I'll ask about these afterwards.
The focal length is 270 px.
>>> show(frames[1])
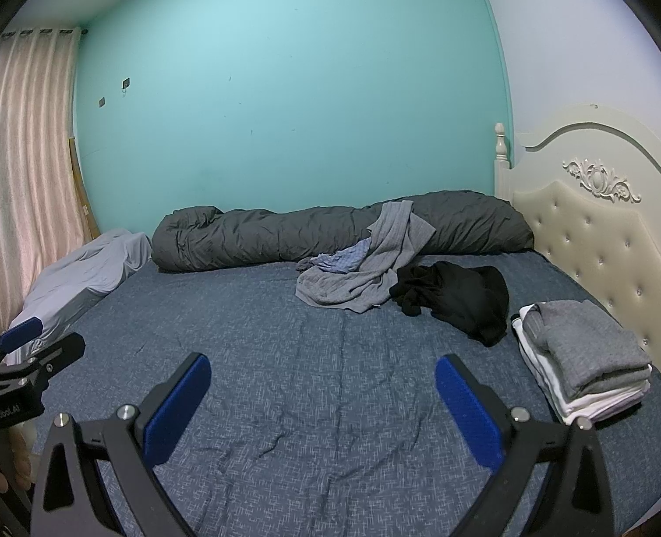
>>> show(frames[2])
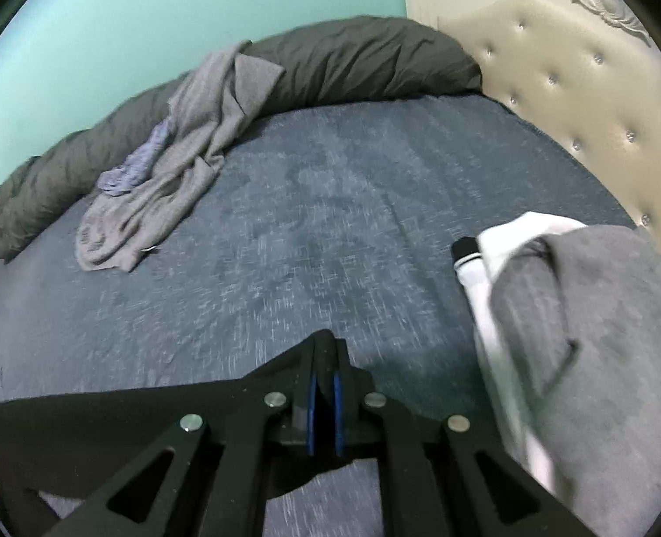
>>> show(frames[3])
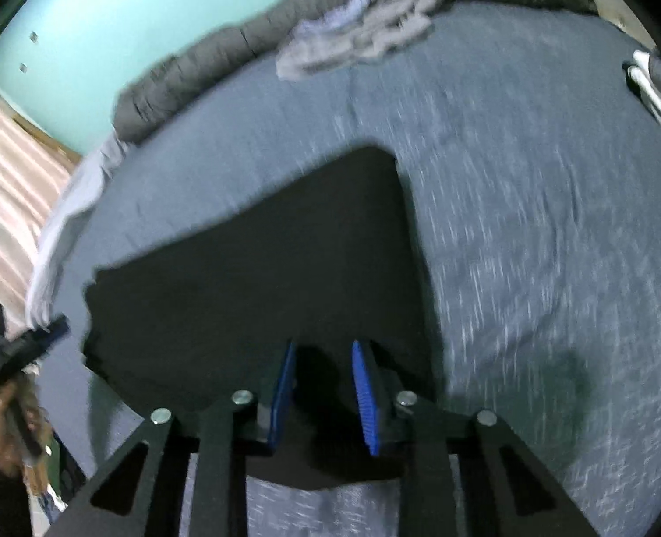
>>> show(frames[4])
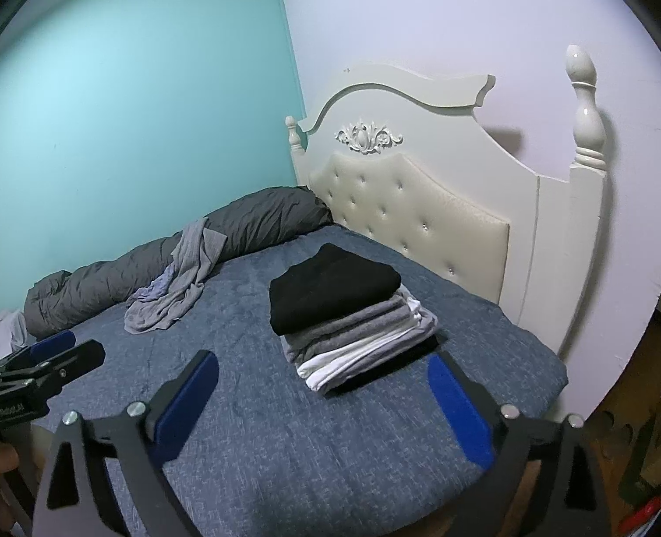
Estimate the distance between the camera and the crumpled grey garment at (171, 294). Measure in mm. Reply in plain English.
921 millimeters.
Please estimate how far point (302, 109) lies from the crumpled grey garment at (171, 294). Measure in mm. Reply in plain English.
Looks like 1214 millimeters.
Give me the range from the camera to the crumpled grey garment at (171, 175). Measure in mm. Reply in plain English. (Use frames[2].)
Close to 421 millimeters.
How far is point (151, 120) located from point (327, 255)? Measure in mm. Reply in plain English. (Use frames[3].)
~975 millimeters
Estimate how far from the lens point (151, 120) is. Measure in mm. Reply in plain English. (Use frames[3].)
It's about 695 millimeters away.
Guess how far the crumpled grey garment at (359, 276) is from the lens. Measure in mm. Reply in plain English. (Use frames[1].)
It's roughly 920 millimeters from the lens.
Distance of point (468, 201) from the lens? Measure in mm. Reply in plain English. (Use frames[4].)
It's 537 millimeters away.
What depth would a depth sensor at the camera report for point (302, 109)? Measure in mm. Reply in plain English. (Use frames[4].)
Point (302, 109) sits about 1361 millimeters away.
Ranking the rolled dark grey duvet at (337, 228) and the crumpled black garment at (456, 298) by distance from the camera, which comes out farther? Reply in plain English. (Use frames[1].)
Probably the rolled dark grey duvet.
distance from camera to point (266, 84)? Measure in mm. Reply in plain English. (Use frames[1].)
Close to 1081 millimeters.
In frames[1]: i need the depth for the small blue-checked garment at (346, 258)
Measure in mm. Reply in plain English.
It's about 1000 millimeters away.
